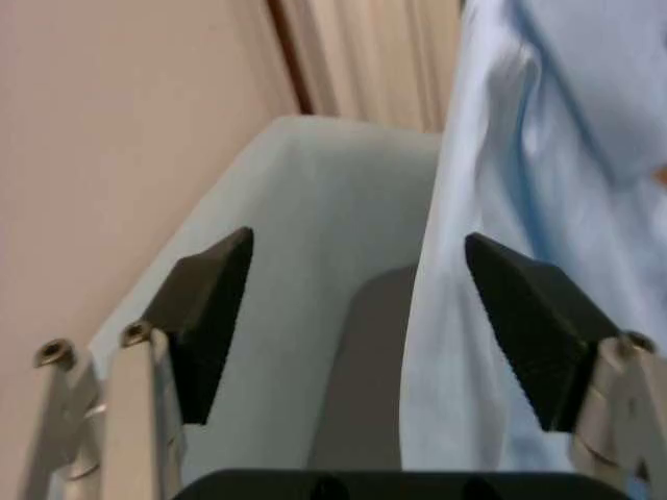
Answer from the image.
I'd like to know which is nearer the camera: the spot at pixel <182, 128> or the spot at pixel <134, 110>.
The spot at pixel <134, 110>.
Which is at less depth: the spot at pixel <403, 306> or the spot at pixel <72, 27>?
The spot at pixel <72, 27>.
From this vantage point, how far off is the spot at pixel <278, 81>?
~85.1 centimetres.
